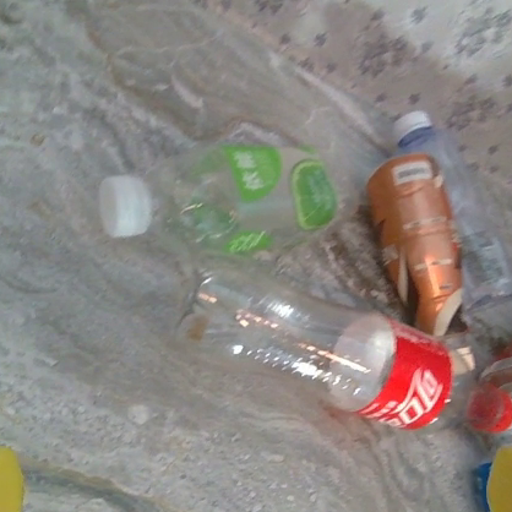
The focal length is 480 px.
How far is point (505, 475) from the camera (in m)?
0.088
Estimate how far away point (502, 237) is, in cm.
49.4
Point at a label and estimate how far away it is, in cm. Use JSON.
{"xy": [410, 398], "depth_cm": 27.3}
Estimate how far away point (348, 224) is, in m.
0.386
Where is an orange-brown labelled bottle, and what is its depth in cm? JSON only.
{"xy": [408, 199], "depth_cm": 34.9}
